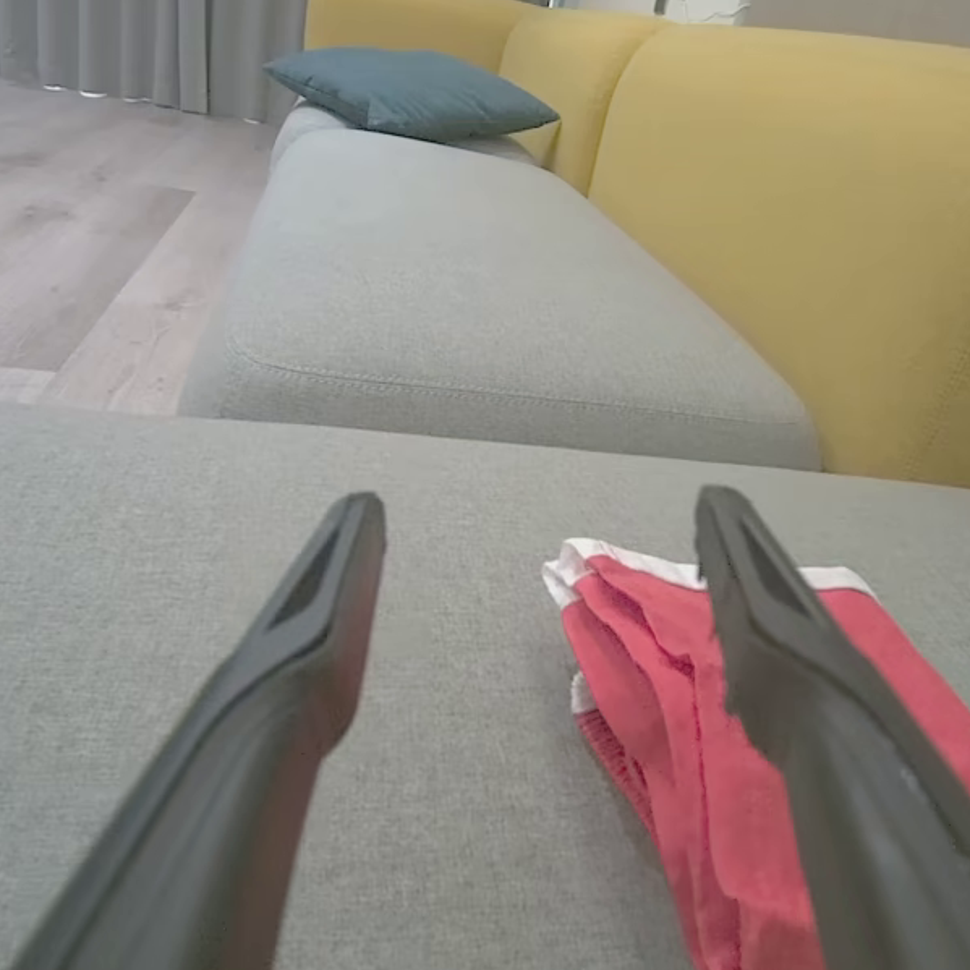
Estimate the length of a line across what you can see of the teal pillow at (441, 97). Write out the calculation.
True span ≈ 65.7 cm
Edges: (264, 69), (555, 116)
Span in pixels = √((555 - 264)² + (116 - 69)²) = 295 px
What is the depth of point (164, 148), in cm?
262.5
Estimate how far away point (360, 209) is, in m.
0.927
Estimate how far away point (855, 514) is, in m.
0.477
